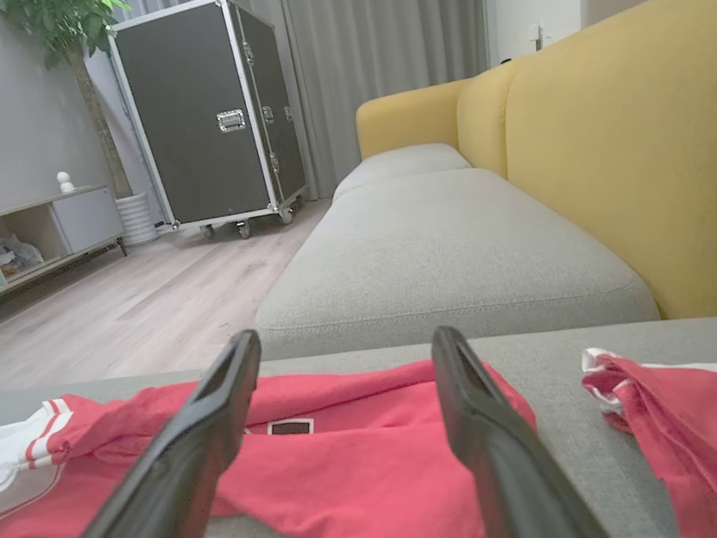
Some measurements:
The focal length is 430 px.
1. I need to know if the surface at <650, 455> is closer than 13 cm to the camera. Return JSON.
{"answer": false}
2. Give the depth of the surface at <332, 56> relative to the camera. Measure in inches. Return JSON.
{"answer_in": 129.9}
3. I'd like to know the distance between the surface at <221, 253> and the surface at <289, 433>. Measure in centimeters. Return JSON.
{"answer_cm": 228.5}
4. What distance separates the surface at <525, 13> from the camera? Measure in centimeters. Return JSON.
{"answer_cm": 216.4}
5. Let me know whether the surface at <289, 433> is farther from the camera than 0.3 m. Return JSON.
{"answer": false}
